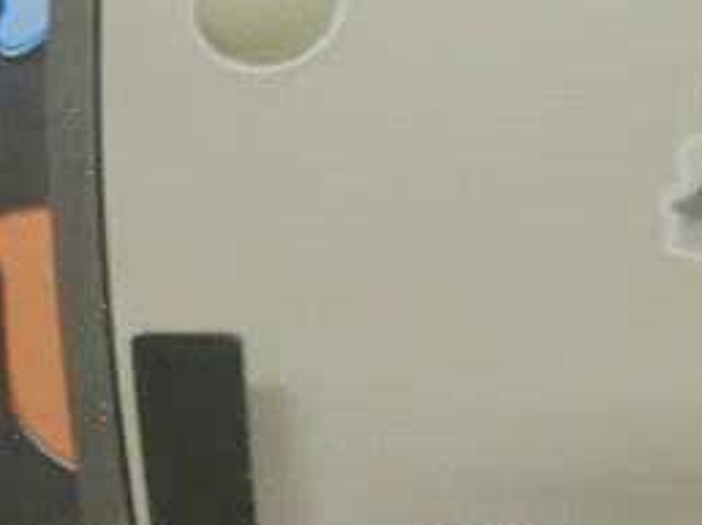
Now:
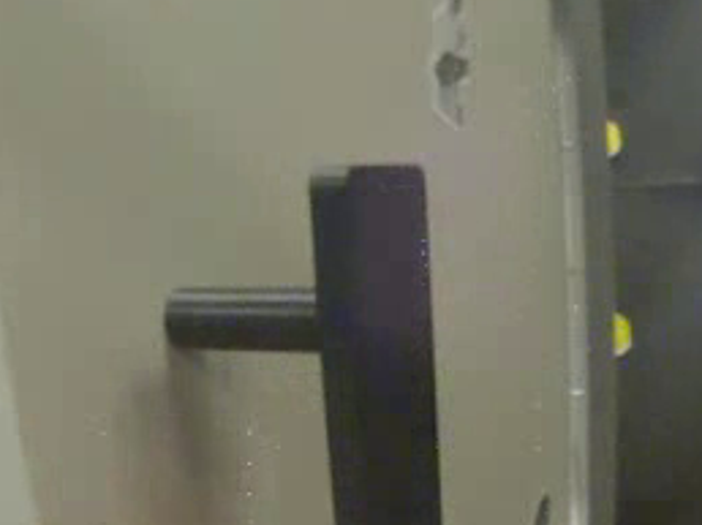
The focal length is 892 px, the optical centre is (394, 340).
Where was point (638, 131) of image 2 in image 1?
out of view
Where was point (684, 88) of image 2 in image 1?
out of view
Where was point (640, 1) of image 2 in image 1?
out of view
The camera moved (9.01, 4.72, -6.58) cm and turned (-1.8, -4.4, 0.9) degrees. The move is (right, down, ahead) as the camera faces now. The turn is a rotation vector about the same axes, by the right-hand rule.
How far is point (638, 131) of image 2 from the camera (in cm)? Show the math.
In image 1: out of view, so can't triangulate
Estimated depth ≈ 86.4 cm
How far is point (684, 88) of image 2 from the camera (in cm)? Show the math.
In image 1: out of view, so can't triangulate
Estimated depth ≈ 84.1 cm
